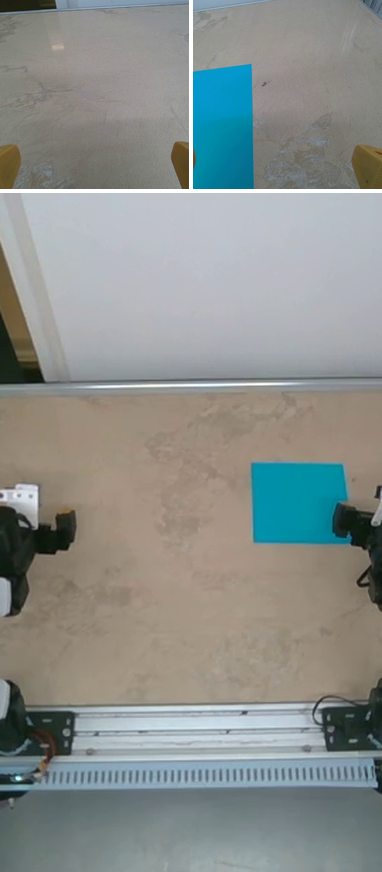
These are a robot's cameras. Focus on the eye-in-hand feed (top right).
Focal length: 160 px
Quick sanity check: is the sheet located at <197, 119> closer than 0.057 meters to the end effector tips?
Nope.
